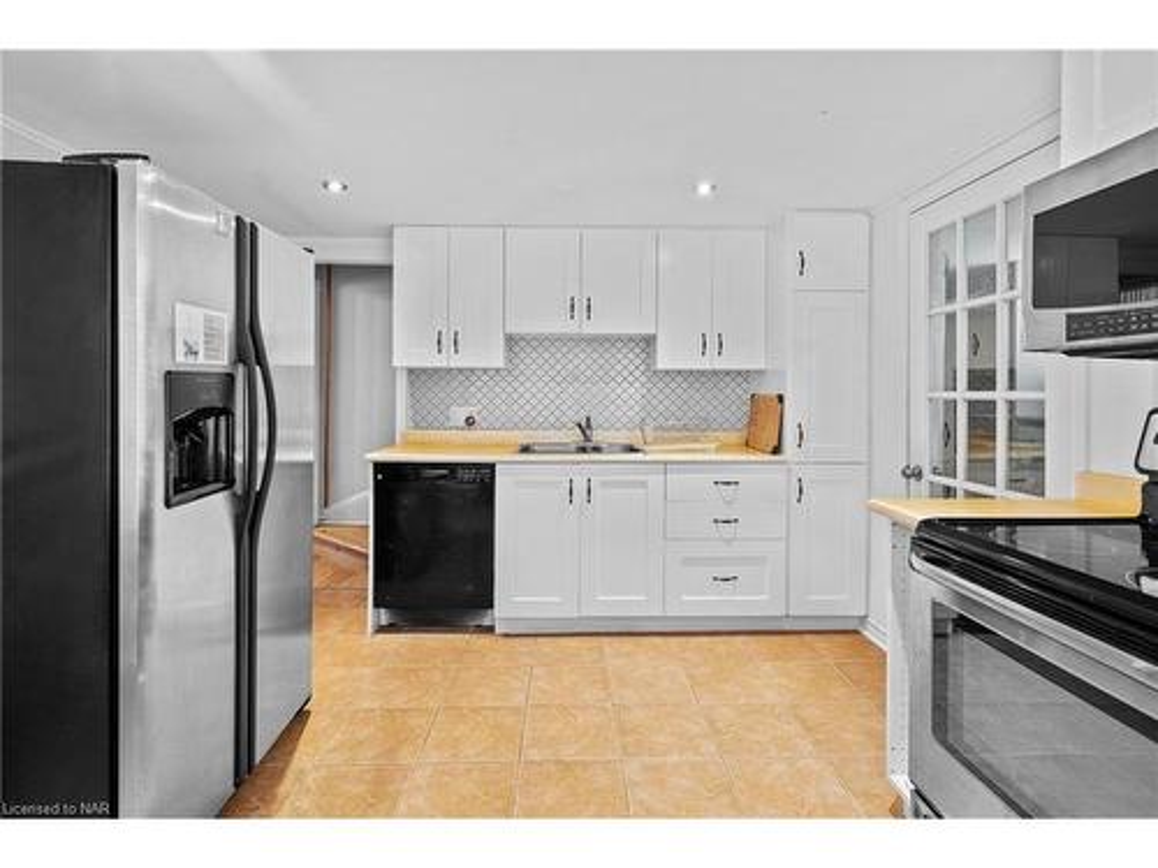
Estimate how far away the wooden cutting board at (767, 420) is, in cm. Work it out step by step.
Opposite edges: (768, 392), (763, 454)
Physical span ~ 33.2 cm
Span in pixels = sqrt((768 - 763)**2 + (454 - 392)**2) = 62 px
Focal length ~ 730 px
Depth = focal length * physical span / span in pixels = 730 * 33.2 / 62 = 390.9 cm
